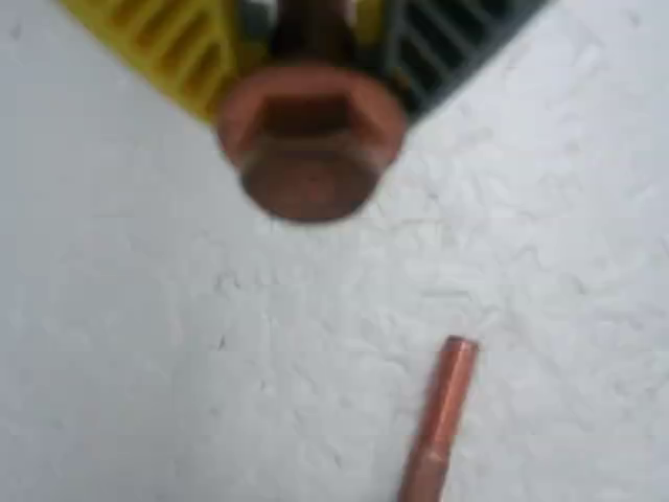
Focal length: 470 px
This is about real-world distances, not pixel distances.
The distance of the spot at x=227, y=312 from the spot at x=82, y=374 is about 9cm.
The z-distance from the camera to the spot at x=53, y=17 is 26cm.
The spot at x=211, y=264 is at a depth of 25cm.
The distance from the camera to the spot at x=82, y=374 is 25cm.
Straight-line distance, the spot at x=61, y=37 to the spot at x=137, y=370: 18cm.
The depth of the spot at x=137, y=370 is 25cm.
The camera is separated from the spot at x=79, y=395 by 25cm.
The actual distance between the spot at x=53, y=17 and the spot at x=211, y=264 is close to 16cm.
